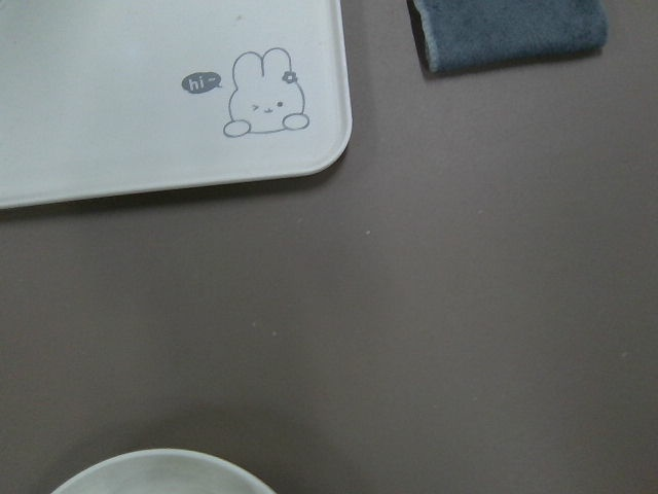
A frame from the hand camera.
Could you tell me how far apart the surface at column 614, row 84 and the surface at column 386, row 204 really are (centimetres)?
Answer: 17.2
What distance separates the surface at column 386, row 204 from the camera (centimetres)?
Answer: 31.2
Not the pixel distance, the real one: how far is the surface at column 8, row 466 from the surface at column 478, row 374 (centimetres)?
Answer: 30.2
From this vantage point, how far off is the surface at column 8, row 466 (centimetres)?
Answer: 30.0
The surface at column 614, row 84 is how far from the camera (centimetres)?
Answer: 31.5
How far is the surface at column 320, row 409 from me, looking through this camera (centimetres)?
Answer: 29.3
